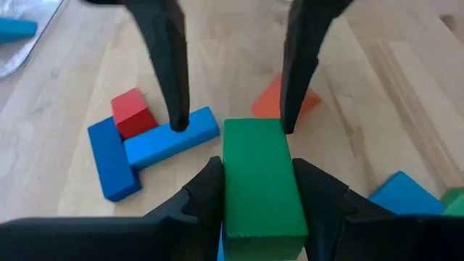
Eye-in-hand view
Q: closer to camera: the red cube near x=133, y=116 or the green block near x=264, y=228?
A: green block
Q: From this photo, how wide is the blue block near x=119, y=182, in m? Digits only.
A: 0.024
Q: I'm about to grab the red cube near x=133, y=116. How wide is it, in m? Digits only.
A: 0.030
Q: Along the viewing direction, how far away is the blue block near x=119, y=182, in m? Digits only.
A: 0.173
